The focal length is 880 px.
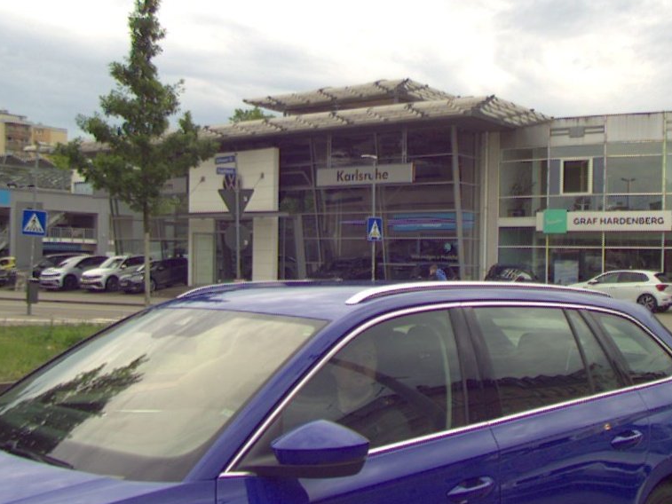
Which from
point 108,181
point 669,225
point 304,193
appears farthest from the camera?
point 304,193

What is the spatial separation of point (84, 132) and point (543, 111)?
74.5ft

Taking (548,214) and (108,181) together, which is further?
(548,214)

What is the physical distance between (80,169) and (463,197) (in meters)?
24.2

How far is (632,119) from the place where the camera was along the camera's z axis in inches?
1357

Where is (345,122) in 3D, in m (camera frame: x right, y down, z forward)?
(0.38, -5.13, 36.42)

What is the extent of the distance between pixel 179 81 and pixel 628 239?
2718cm

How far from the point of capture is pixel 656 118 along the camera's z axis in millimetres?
34091

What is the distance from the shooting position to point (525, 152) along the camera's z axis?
126 feet

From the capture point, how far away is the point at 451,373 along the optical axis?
4258mm

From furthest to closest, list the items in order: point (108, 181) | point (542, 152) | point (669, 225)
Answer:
point (542, 152)
point (669, 225)
point (108, 181)

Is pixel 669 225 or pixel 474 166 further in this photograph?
pixel 474 166

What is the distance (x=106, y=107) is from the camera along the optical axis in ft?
55.1

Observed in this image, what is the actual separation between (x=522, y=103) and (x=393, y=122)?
206 inches

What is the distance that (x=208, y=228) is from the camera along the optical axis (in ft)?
136

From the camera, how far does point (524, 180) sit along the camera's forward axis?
38428 millimetres

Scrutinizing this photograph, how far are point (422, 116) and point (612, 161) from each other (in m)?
9.77

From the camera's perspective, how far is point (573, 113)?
1395 inches

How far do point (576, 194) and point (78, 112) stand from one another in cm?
2541

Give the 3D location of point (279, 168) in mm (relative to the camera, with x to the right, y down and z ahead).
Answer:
(-2524, -3577, 39271)

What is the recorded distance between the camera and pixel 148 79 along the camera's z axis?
646 inches

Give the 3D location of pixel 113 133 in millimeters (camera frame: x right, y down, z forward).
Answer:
(-4248, -2165, 16668)

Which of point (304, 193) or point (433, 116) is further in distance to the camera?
point (304, 193)
